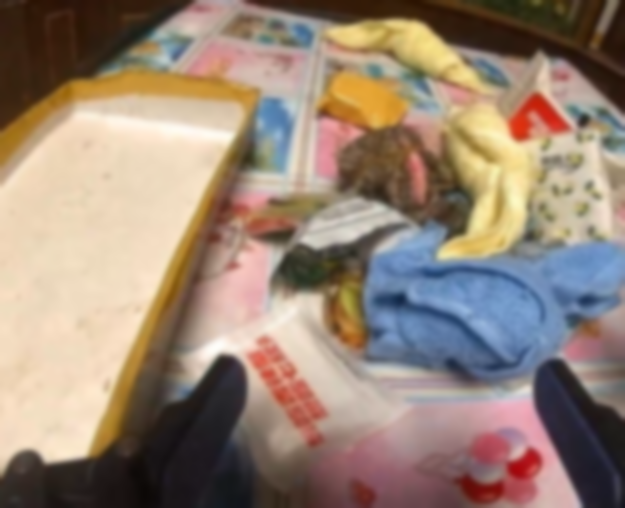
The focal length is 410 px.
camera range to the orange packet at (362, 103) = 337 millimeters
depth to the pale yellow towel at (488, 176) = 216 millimeters
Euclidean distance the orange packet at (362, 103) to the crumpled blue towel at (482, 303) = 240 millimeters
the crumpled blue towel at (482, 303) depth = 151 millimeters
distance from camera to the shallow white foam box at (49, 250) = 210 millimeters
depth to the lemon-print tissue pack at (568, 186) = 209 millimeters
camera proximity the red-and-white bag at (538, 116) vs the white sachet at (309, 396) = the white sachet
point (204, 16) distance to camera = 508 millimeters
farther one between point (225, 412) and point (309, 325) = point (309, 325)
